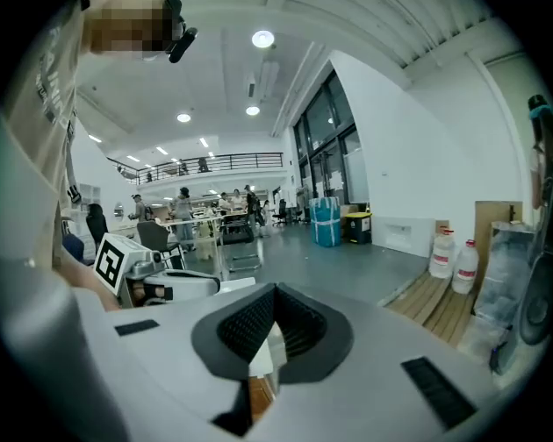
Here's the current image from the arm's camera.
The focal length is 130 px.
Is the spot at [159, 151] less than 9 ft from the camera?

no

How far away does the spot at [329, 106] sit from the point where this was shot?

9.8 ft

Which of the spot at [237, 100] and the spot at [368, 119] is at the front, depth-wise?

the spot at [368, 119]

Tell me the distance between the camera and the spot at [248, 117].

17.3 ft

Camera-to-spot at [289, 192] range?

21.5 ft

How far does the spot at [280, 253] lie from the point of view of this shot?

7.8 ft

